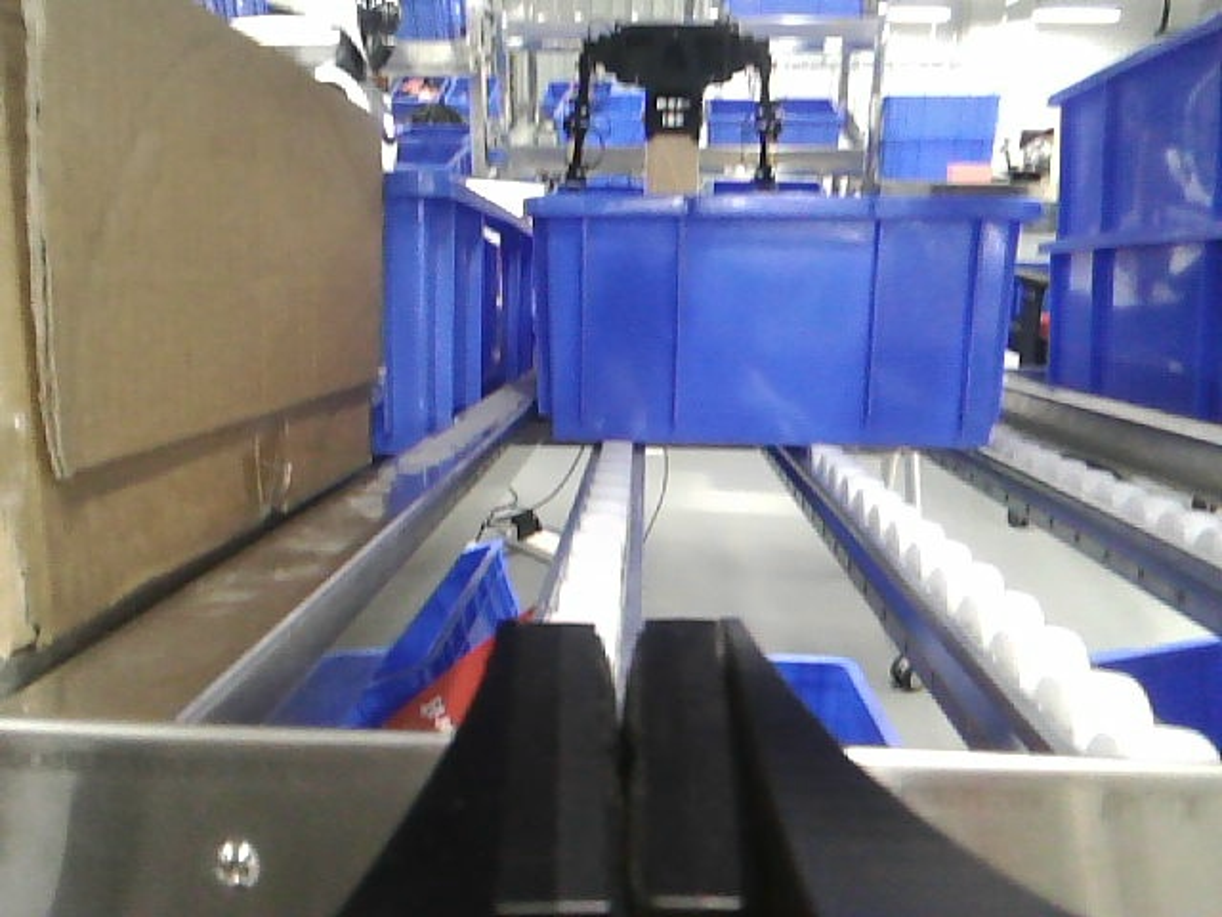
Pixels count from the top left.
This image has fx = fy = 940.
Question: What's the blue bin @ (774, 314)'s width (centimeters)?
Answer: 17.6

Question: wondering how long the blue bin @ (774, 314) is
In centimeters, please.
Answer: 33.5

